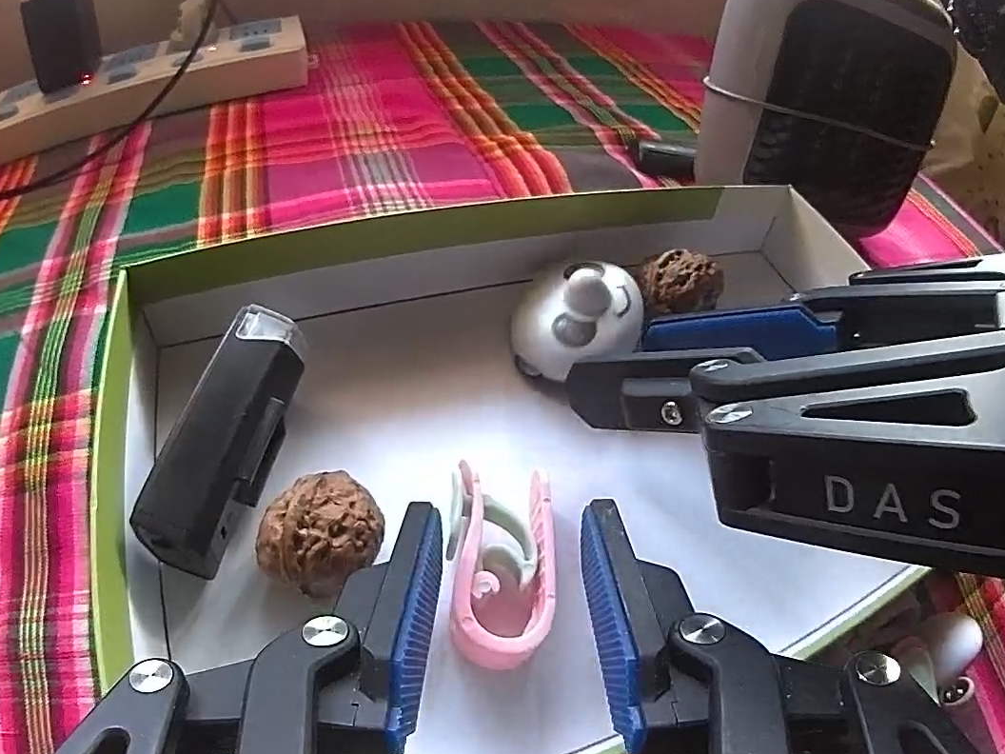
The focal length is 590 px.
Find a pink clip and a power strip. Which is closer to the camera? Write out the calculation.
Pink clip: pixel (502, 583), depth ≈ 12.0 cm
Power strip: pixel (253, 58), depth ≈ 27.2 cm
Comparison: 12.0 < 27.2
Closer to the camera: pink clip
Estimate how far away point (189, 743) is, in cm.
6.0
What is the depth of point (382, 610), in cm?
8.3
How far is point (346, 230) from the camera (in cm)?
16.0
